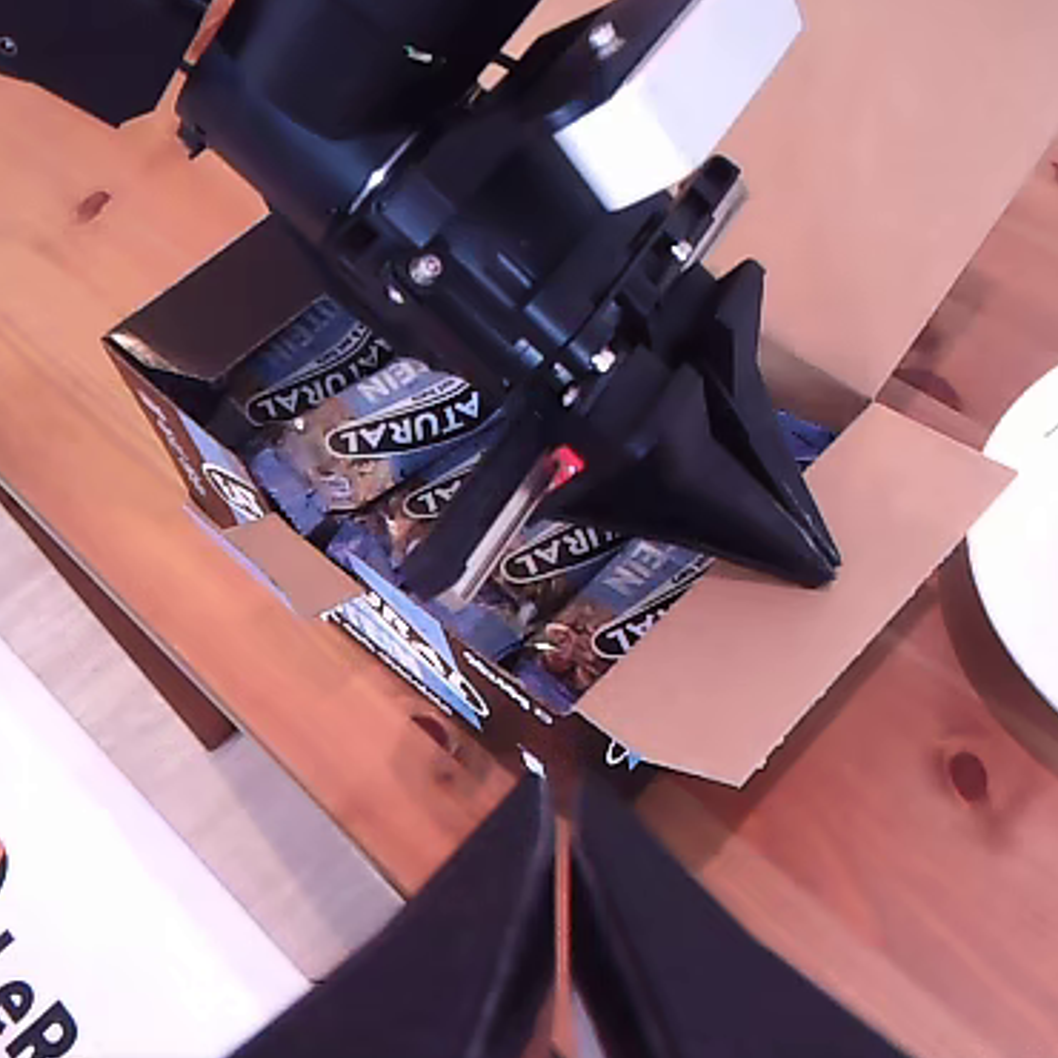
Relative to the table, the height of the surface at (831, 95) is 12.8 cm.
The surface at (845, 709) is 0.0 cm above the table.
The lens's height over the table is 39.6 cm.
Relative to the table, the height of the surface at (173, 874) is 1.7 cm.
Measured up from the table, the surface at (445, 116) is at 21.3 cm.
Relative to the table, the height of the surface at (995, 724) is 0.0 cm.
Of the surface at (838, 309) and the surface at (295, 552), the surface at (295, 552) is lower.
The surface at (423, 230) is 19.9 cm above the table.
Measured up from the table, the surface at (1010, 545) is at 1.9 cm.
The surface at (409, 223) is 20.1 cm above the table.
